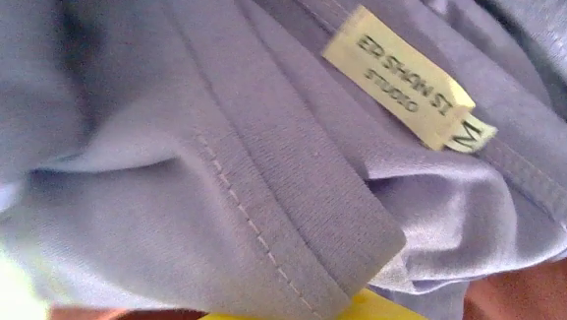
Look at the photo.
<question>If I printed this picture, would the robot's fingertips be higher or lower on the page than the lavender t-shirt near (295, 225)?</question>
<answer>Lower</answer>
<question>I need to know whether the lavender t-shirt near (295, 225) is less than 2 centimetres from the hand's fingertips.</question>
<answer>No</answer>
